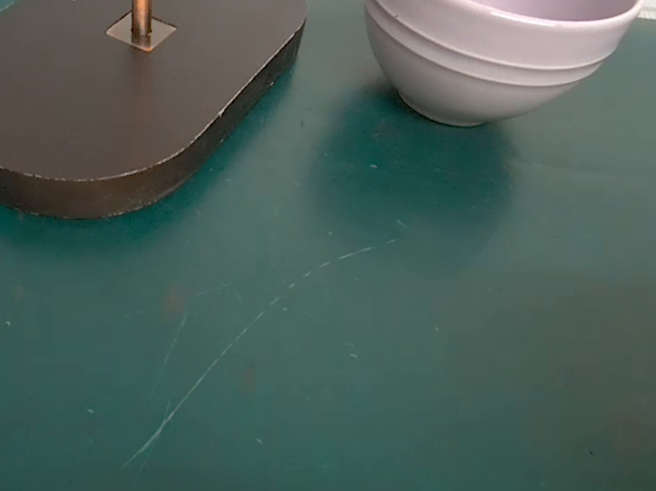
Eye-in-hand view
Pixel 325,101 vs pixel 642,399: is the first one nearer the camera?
no
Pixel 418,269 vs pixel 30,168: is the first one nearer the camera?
no
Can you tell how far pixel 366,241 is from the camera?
around 25 cm
